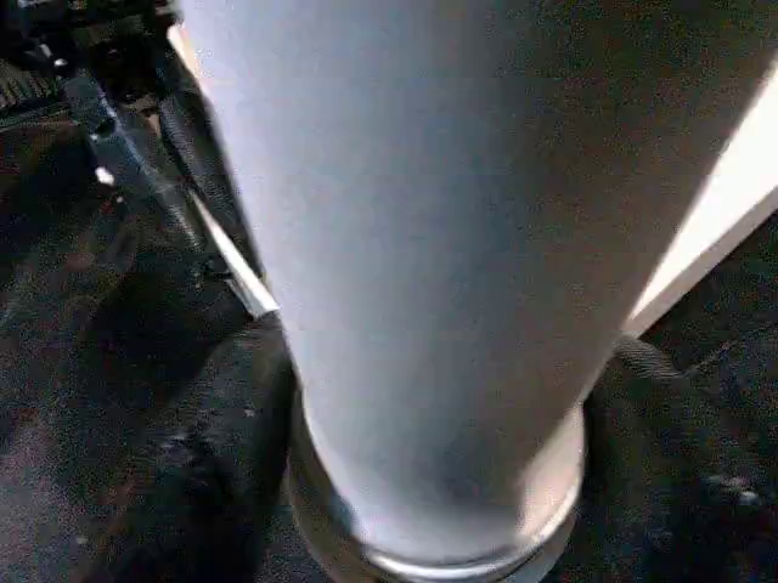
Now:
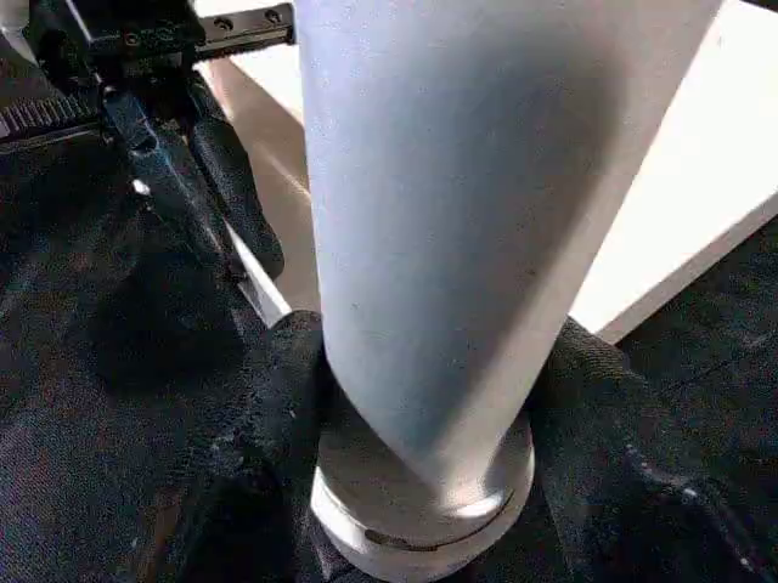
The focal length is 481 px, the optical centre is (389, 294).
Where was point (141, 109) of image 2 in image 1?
[100, 86]
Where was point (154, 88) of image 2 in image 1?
[114, 60]
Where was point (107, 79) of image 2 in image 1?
[56, 51]
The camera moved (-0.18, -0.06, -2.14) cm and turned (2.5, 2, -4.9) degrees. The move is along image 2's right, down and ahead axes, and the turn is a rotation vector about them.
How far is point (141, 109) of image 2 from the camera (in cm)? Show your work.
In image 1: (100, 86)
Lens distortion: small
Without the rotation = (100, 86) rotated by (-2.5, -2, 4.9) degrees = (101, 82)
Shift in x = 101 - 141 = -40 px
Pixels from centre = 101 - 389 = -288 px
Depth = (focal length * move right - pixels from centre * move ahead) / shift = (481 * (-0.18) - (-288) * (-2.14)) / (-40) = (-86.58 - 616.32) / (-40) = -702.9 / (-40) = 17.6 cm
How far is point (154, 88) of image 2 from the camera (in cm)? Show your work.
In image 1: (114, 60)
Lens distortion: small
Without the rotation = (114, 60) rotated by (-2.5, -2, 4.9) degrees = (118, 58)
Shift in x = 118 - 154 = -36 px
Pixels from centre = 118 - 389 = -271 px
Depth = (focal length * move right - pixels from centre * move ahead) / shift = (481 * (-0.18) - (-271) * (-2.14)) / (-36) = (-86.58 - 579.94) / (-36) = -666.52 / (-36) = 18.5 cm
